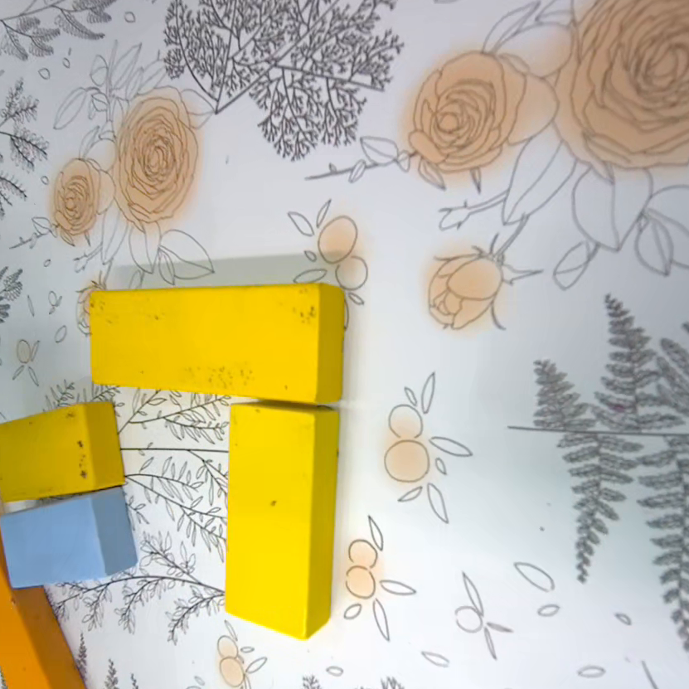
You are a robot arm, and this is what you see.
Prompt: The straight yellow block at (x=283, y=439), length end to end? Report lengths in cm.
Response: 6.1 cm

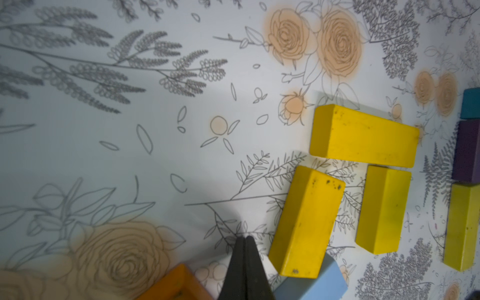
Prompt: The short yellow leg block at (x=387, y=183), length end to end? Report lengths in cm.
Response: 5.9 cm

